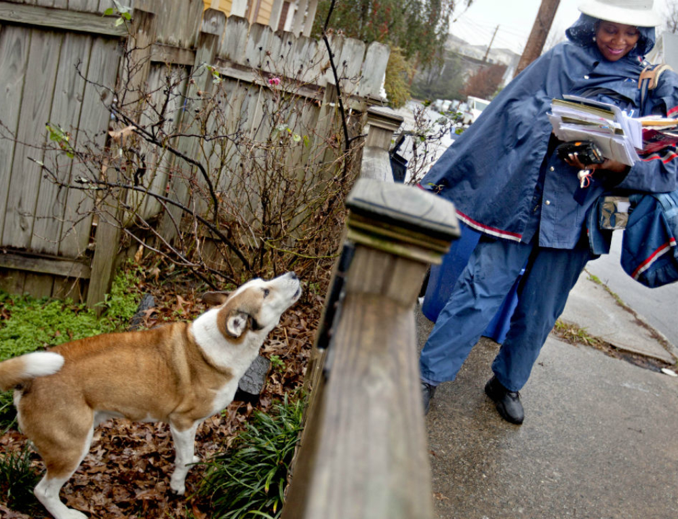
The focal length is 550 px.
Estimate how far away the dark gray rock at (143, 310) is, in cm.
473.0
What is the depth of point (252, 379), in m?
4.004
